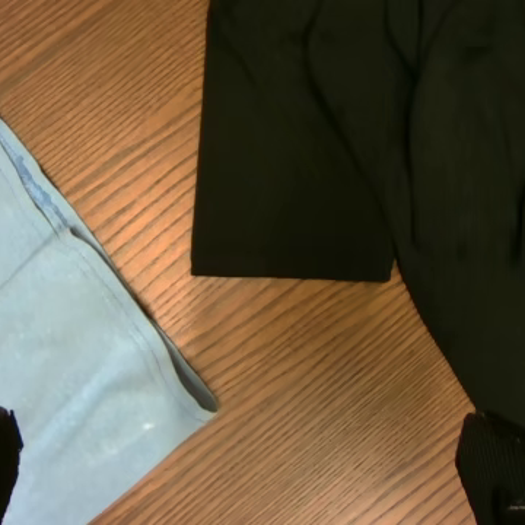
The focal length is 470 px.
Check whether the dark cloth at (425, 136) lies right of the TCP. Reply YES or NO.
YES
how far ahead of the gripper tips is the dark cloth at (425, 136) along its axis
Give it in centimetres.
25.6 cm
